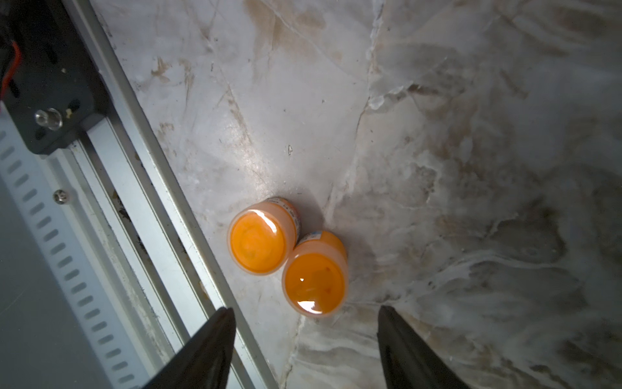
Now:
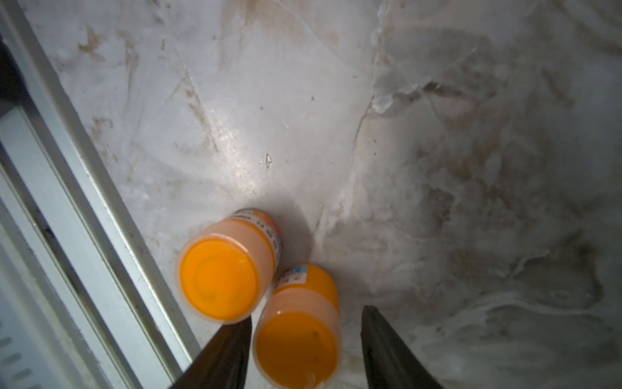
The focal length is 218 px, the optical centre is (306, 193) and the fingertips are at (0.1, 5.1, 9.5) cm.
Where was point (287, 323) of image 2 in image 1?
[306, 262]
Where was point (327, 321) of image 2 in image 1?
[337, 262]
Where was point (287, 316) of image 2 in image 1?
[306, 256]
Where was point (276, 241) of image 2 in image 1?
[297, 220]
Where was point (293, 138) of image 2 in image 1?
[308, 132]
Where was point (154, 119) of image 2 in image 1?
[204, 122]
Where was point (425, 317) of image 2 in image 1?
[418, 273]
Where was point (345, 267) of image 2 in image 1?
[351, 233]
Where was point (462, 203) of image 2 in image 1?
[443, 177]
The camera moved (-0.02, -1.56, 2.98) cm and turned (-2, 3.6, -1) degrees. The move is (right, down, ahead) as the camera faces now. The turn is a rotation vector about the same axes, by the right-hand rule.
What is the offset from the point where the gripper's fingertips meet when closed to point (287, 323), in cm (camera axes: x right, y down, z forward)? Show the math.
Same point in image 1: (306, 262)
Lens distortion: small
Without the rotation = (306, 262) rotated by (2, -3.6, 1) degrees = (291, 254)
Disparity in y = 254 − 323 = -69 px
Pixels from centre = 254 − 193 = 61 px
Depth = (focal length × move down − pixels from centre × move ahead) / disparity = (218 × (-1.56) − 61 × 2.98) / (-69) = (-340.08 − 181.78) / (-69) = -521.86 / (-69) = 7.6 cm
Right of the camera ≈ -0.7 cm
Down from the camera ≈ 4.2 cm
From the fingertips = (right, down, depth) − fingertips = (-0.7, 4.2, 7.6) − (0.1, 5.1, 9.5) = (-0.8, -0.9, -1.9) cm
Between the fingers? maybe
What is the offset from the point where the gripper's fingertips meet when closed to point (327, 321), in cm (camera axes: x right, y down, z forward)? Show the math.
Same point in image 1: (337, 262)
Lens distortion: small
Without the rotation = (337, 262) rotated by (2, -3.6, 1) degrees = (322, 254)
Disparity in y = 254 − 321 = -67 px
Pixels from centre = 254 − 193 = 61 px
Depth = (focal length × move down − pixels from centre × move ahead) / disparity = (218 × (-1.56) − 61 × 2.98) / (-67) = (-340.08 − 181.78) / (-67) = -521.86 / (-67) = 7.8 cm
Right of the camera ≈ 0.8 cm
Down from the camera ≈ 4.3 cm
From the fingertips = (right, down, depth) − fingertips = (0.8, 4.3, 7.8) − (0.1, 5.1, 9.5) = (0.7, -0.8, -1.7) cm
Between the fingers? maybe
